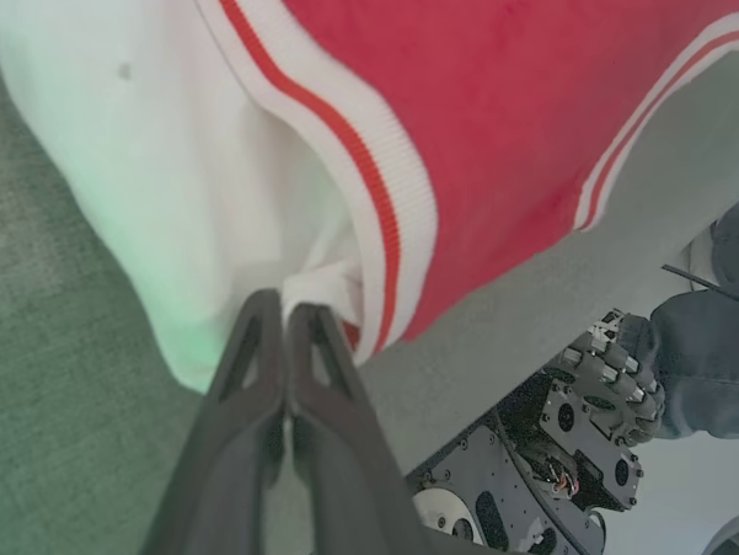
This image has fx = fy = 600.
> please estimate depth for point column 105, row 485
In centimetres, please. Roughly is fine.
12
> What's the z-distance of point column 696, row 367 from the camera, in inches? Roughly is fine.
32
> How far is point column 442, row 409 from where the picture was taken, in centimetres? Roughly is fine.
23
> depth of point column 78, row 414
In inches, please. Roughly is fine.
5
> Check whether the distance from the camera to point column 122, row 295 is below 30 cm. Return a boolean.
True
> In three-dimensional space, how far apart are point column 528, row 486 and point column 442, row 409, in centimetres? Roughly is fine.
37
